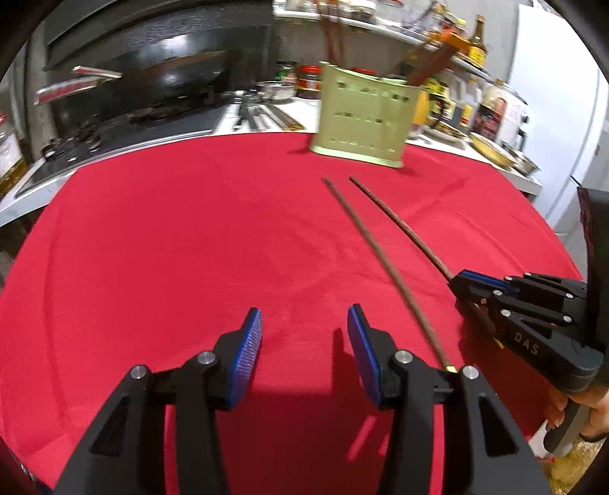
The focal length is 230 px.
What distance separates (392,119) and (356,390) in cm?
31.6

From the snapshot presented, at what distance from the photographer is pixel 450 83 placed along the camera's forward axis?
1.865 ft

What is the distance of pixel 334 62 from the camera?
8.47 inches

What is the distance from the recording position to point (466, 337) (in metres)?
0.149

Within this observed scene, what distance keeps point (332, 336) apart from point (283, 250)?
0.081m

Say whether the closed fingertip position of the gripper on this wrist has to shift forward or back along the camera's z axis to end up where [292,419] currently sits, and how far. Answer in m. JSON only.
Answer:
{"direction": "back", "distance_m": 0.020}

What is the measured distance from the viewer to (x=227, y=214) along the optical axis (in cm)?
21.6

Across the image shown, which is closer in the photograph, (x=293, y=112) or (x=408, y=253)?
(x=408, y=253)

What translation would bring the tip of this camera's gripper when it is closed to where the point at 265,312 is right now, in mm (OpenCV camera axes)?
(-26, 3, 24)

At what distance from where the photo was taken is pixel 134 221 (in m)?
0.200

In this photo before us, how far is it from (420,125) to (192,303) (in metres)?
0.537

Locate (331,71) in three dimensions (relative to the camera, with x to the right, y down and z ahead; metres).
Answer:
(0.035, -0.232, 0.227)

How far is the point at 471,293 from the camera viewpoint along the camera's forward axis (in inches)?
5.97

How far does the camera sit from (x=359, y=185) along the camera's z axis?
10.56 inches

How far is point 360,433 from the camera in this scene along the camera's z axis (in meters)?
0.106

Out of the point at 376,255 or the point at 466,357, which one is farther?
the point at 376,255

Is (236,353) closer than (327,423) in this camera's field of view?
Yes

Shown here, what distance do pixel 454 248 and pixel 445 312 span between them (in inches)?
3.44

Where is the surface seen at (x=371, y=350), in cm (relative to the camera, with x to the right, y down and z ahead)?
(2.5, 3.5, 8.1)

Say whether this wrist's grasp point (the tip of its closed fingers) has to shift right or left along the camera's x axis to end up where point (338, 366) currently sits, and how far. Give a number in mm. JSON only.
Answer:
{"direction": "right", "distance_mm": 22}

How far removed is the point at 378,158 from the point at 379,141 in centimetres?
2.8

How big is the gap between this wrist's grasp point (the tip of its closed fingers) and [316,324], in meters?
0.026

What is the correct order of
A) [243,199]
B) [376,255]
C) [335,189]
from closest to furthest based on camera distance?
[376,255] → [243,199] → [335,189]

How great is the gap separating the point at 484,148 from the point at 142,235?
0.826 metres

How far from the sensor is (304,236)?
0.204m

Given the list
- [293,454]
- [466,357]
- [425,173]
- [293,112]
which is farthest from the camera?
[293,112]

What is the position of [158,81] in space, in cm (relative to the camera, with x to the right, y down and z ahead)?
(-29.3, -35.4, 30.5)
